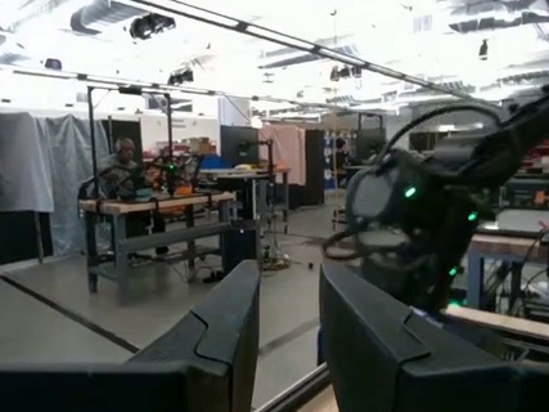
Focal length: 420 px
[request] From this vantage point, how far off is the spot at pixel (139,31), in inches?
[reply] ~188.9 in
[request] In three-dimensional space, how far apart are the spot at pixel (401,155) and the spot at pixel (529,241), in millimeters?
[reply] ~1481 mm
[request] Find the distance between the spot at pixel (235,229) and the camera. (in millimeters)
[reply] ~3984 mm
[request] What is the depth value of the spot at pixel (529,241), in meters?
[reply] ~1.618 m
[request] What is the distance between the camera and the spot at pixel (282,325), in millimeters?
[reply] ~3088 mm
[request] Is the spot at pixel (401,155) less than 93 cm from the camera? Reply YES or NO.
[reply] YES
